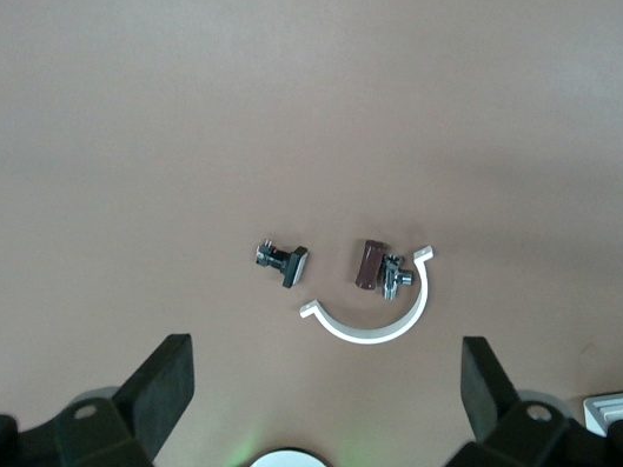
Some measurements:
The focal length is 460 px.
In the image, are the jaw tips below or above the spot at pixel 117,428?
above
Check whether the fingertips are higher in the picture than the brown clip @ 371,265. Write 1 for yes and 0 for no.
0
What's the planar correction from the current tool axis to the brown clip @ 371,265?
3.0 cm to the right; 7.6 cm down
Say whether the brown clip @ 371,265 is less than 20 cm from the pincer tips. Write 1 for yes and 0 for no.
0
